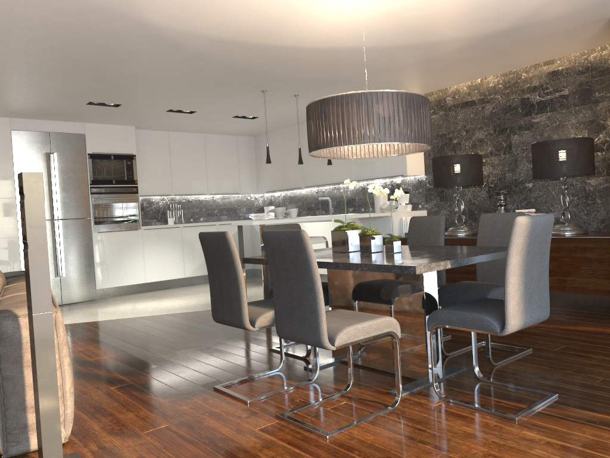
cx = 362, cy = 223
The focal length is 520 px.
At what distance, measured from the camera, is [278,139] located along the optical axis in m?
8.94

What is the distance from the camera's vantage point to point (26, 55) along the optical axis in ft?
14.4

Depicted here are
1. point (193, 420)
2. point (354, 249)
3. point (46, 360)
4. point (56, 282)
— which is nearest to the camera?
point (46, 360)

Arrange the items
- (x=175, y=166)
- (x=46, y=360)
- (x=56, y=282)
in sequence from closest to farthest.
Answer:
(x=46, y=360) → (x=56, y=282) → (x=175, y=166)

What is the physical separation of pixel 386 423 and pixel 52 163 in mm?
6543

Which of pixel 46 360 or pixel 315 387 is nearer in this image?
pixel 46 360

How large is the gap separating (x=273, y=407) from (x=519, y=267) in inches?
59.1

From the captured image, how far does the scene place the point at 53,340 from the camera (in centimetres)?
218

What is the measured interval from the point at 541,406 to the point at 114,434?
213cm

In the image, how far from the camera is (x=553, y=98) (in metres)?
5.68

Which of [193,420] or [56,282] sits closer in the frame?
[193,420]

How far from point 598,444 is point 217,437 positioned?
1.71 m

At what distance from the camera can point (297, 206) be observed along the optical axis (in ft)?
30.2

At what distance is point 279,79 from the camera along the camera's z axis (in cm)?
565

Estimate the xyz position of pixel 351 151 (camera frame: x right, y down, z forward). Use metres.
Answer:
(-0.07, -0.47, 3.39)

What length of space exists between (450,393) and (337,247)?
123 cm

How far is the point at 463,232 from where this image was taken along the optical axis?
609 centimetres

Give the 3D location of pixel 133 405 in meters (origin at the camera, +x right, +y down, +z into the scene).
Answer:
(-1.32, 1.04, 3.00)

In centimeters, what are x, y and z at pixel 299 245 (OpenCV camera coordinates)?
(-29, 10, 239)

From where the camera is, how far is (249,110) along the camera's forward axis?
23.4ft

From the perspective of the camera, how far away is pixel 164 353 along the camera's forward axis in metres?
4.14

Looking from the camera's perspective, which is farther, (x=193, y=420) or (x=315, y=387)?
(x=315, y=387)

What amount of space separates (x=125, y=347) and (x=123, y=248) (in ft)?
12.0
